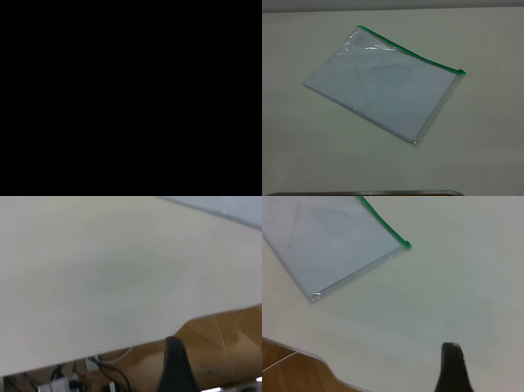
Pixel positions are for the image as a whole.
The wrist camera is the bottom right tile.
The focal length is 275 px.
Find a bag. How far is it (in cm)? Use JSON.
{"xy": [330, 239], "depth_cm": 58.5}
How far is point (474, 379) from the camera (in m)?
0.462
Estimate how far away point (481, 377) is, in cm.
46.4
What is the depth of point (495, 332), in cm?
51.0
